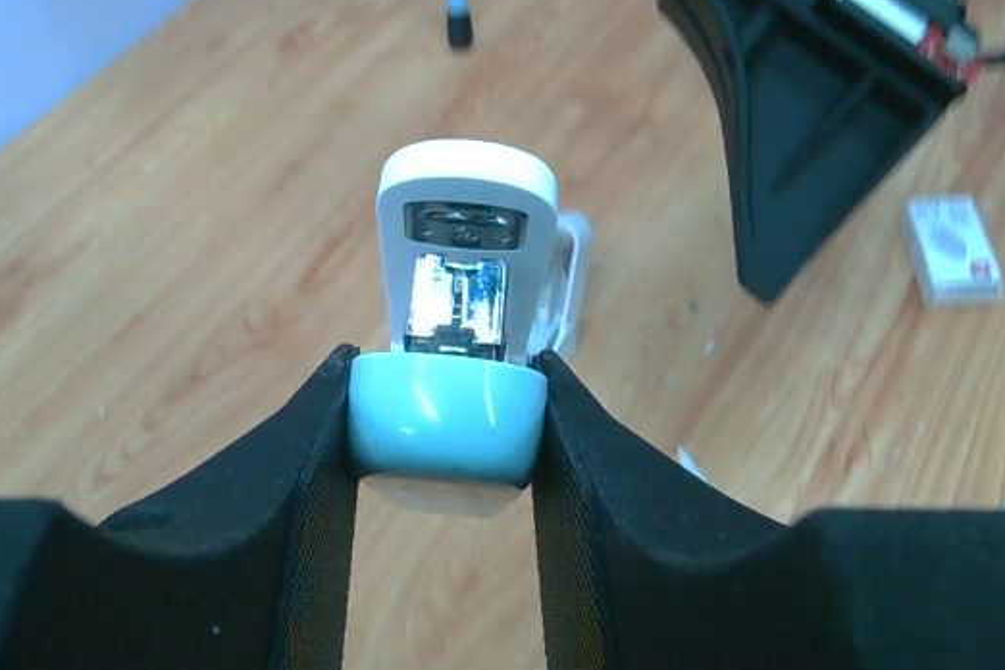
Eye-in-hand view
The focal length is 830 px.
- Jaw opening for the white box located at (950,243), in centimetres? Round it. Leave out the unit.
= 4
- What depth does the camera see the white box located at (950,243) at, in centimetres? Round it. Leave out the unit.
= 40
